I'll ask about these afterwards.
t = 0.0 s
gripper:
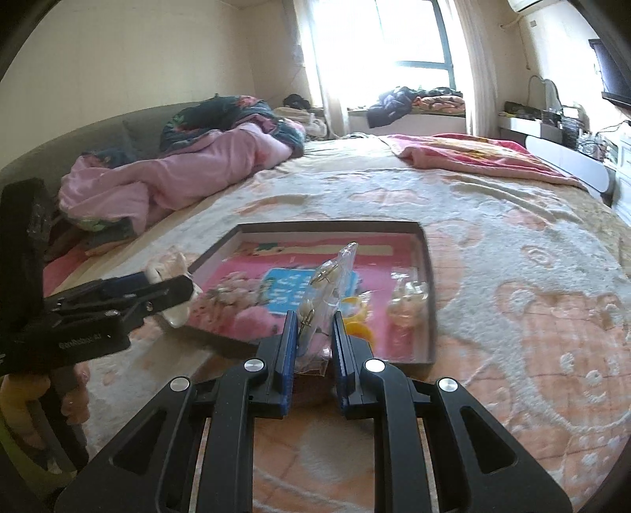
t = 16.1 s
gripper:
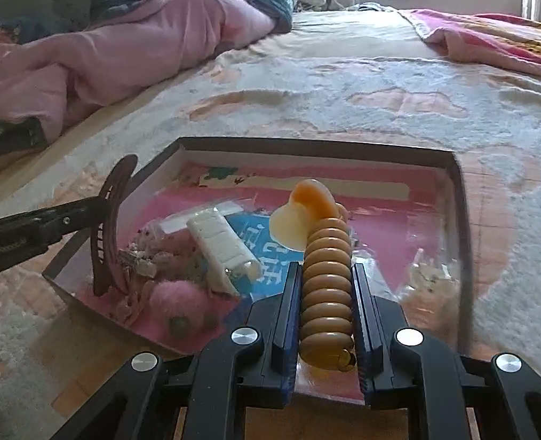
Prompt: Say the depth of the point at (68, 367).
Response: 19 cm

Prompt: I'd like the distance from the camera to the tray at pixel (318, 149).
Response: 31 cm

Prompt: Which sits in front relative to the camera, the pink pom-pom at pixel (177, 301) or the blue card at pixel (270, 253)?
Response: the pink pom-pom

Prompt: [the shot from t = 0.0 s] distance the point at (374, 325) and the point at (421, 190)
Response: 41 cm

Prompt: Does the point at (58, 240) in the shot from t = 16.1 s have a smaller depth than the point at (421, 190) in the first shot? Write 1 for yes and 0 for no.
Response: 1

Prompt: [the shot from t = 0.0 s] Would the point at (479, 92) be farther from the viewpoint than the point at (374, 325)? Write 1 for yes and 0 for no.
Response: 1

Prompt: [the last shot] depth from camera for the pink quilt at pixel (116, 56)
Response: 64 cm

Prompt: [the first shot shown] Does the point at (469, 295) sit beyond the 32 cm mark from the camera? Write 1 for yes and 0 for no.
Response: 0

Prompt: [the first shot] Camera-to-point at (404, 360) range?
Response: 18 cm

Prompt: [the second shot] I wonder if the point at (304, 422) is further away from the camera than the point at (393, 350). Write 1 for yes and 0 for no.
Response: 1

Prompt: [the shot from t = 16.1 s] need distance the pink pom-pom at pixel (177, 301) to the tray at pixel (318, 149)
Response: 20 cm

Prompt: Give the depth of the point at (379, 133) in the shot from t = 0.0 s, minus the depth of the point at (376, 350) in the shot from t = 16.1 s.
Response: 230 cm

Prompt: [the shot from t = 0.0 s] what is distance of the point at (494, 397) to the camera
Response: 12 cm

